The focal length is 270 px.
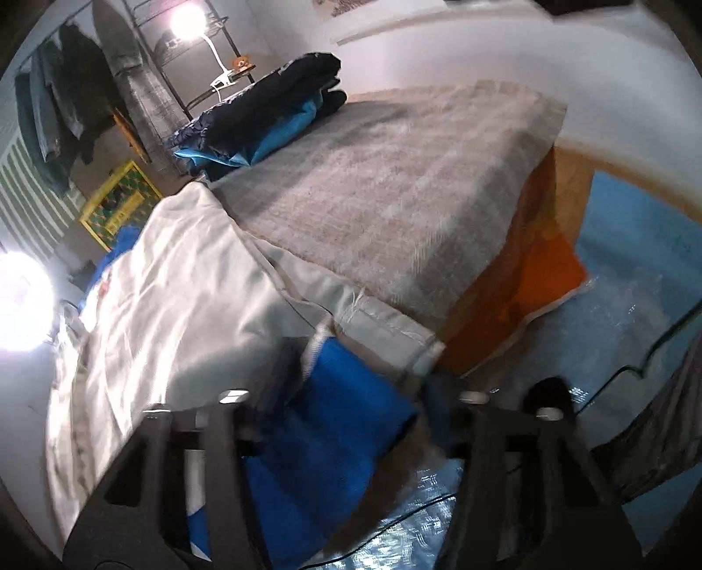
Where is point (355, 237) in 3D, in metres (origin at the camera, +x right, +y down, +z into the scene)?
(0.001, -0.025, 0.166)

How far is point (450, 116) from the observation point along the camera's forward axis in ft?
0.87

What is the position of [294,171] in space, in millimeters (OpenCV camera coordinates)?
(-68, -123, 288)

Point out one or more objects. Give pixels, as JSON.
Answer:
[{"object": "orange sheet", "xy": [526, 281]}]

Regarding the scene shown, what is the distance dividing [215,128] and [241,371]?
1.161ft

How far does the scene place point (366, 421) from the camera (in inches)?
3.39

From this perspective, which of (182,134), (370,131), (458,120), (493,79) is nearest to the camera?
(458,120)

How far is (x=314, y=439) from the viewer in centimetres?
8.7

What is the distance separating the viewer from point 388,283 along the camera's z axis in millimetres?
132

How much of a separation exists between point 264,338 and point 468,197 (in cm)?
14.7

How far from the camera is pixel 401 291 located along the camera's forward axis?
130mm

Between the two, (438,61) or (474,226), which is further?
(438,61)

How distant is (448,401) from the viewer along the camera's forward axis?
6.9cm

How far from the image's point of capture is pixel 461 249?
0.457ft

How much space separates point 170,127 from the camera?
2.298ft

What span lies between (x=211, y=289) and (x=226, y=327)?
4.1 cm

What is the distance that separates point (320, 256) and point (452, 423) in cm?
12.4

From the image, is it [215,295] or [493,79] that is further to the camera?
[493,79]
